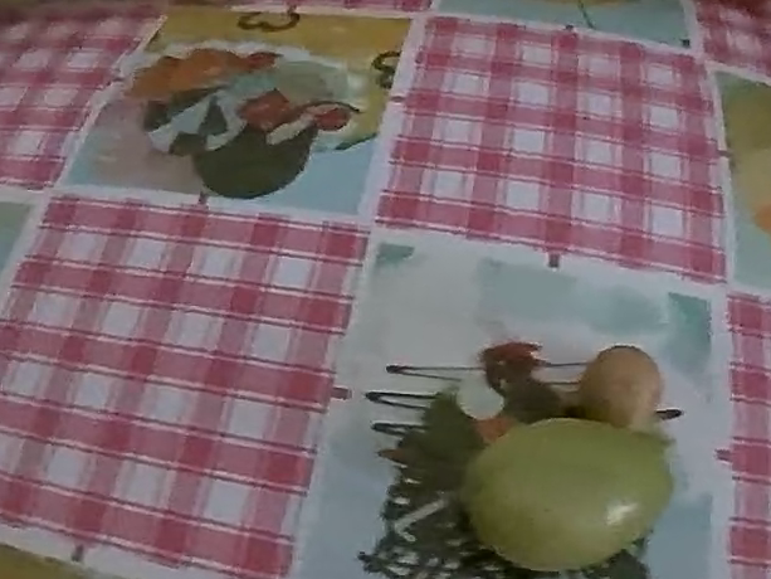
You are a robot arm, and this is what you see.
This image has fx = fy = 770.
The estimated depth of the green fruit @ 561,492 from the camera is 180mm.
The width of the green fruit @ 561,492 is 37mm.
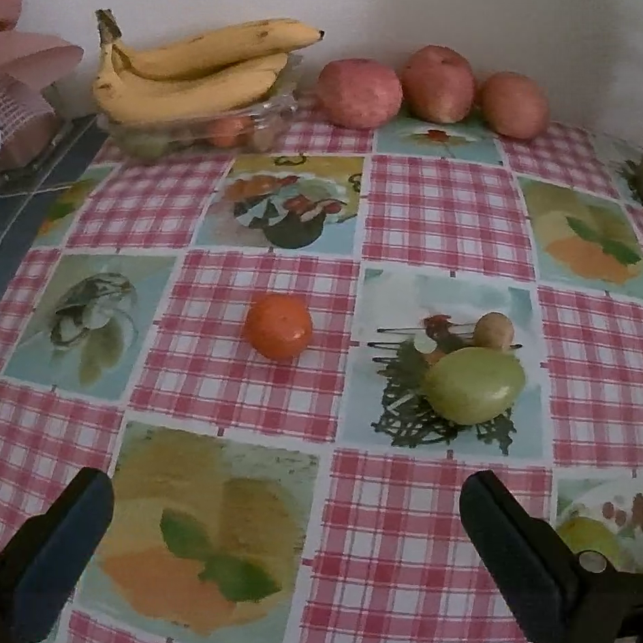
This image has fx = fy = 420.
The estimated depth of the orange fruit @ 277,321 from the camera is 219mm.
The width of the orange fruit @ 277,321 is 36mm.
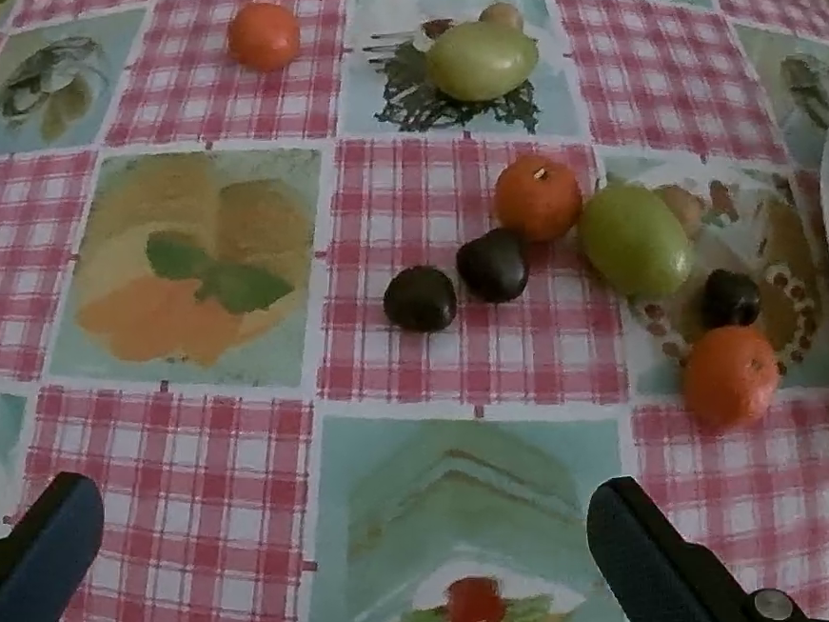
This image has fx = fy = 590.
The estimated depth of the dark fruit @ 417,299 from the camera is 211mm.
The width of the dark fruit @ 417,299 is 26mm.
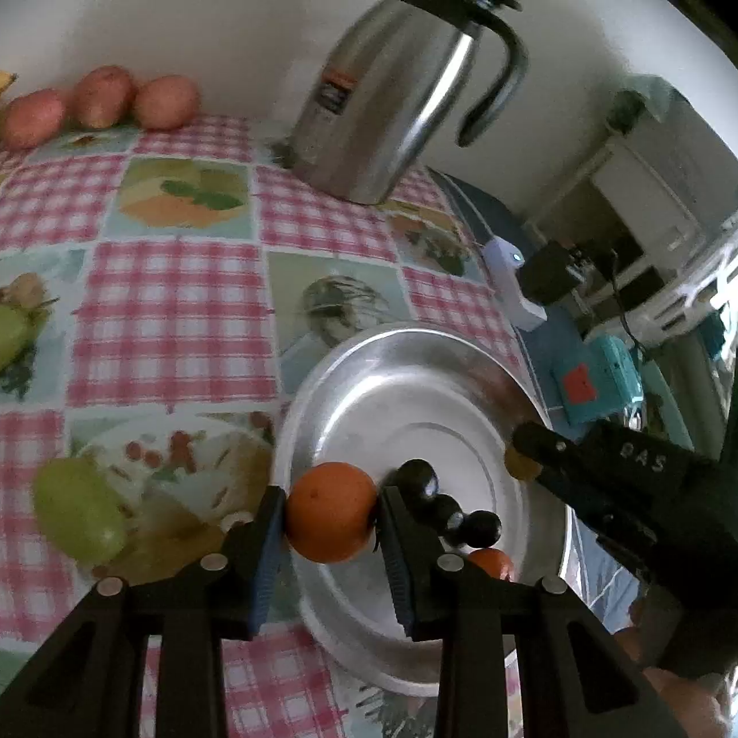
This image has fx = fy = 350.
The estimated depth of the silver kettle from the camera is 224mm.
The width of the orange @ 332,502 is 29mm.
